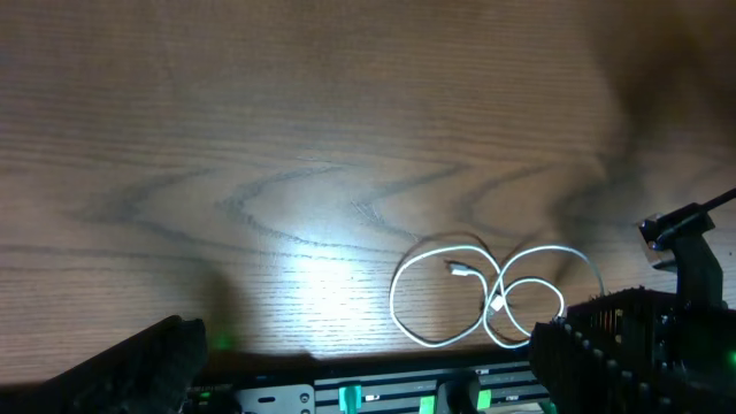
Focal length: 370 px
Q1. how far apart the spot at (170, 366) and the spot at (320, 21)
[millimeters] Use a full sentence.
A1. A string stretched from the spot at (170, 366) to the spot at (320, 21) would measure 267 millimeters.

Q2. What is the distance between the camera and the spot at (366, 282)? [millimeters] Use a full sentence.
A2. The spot at (366, 282) sits 359 millimeters from the camera.

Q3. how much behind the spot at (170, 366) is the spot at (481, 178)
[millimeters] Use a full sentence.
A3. Relative to the camera, the spot at (481, 178) is deeper than the spot at (170, 366) by 257 millimeters.

